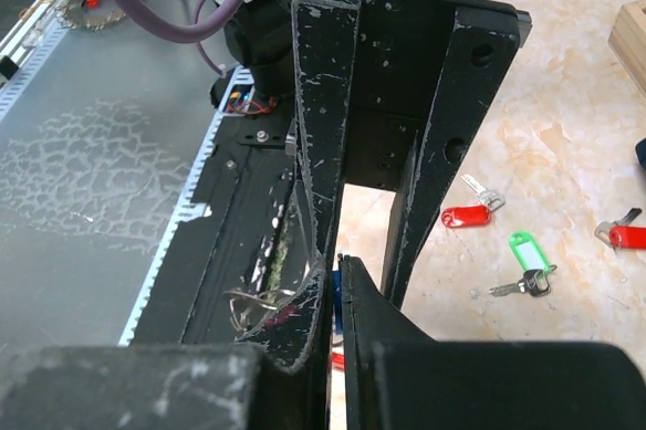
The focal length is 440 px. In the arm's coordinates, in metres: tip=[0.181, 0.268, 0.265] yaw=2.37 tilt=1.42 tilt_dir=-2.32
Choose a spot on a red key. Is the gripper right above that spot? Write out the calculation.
Red key: at (625, 237)
Spot straight below the gripper: (387, 387)
Error right in the image ≈ 0.224 m
Error up in the image ≈ 0.121 m
Image right, in the arm's axes = (cos(yaw), sin(yaw)) = (cos(2.37), sin(2.37)) = (-0.717, 0.697)
Image up, in the arm's axes = (-sin(yaw), cos(yaw)) = (-0.697, -0.717)
Move = error right × image right + error up × image up = 0.224 × (-0.717, 0.697) + 0.121 × (-0.697, -0.717) = (-0.245, 0.069) m
New position = tip + move = (0.181, 0.268) + (-0.245, 0.069) = (-0.064, 0.337) m
Distance to move = √((-0.245)² + 0.069²) = 0.255 m
Lined up (within 0.02 m)? 0.255 ≥ 0.02, so no
